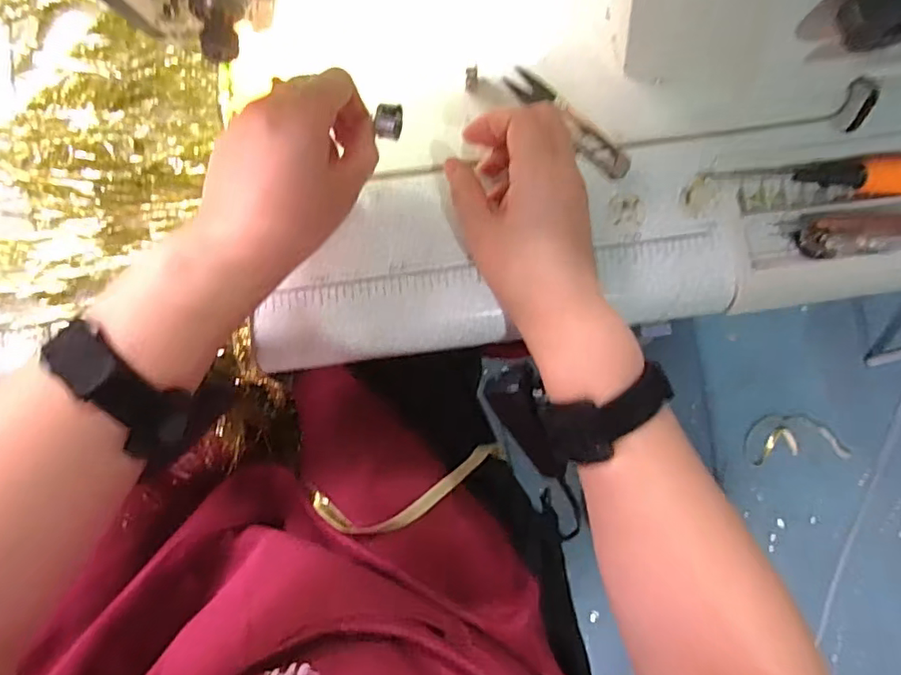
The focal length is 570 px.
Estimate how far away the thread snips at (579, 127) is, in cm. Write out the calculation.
Edge pixels: (507, 77), (623, 178)
Physical span ≈ 10.1 cm
Apparent span = √((623 − 507)² + (178 − 77)²) = 154 px
Distance from the camera = focal length × physical span / apparent span = 570 × 10.1 / 154 = 37.4 cm
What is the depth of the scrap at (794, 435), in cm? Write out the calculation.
Edge pixels: (745, 456), (849, 448)
Physical span ≈ 18.7 cm
Apparent span = √((849 − 745)² + (456 − 448)²) = 104 px
Distance from the camera = focal length × physical span / apparent span = 570 × 18.7 / 104 = 102.5 cm
